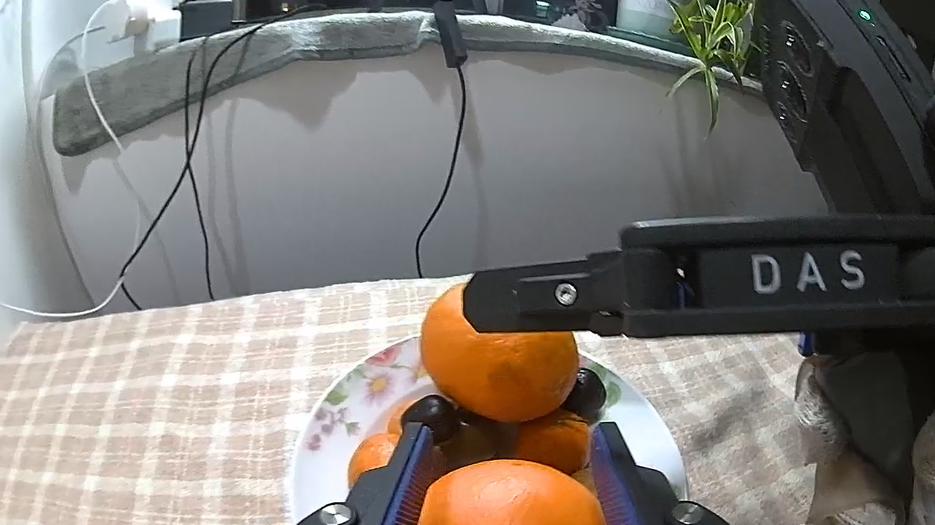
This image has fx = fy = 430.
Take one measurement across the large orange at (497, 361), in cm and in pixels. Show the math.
True span ≈ 6.9 cm
Opposite edges: (422, 329), (568, 392)
Span in the image = √((568 - 422)² + (392 - 329)²) = 159 px
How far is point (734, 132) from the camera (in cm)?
47.9
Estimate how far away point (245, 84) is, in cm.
29.2
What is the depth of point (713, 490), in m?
0.210
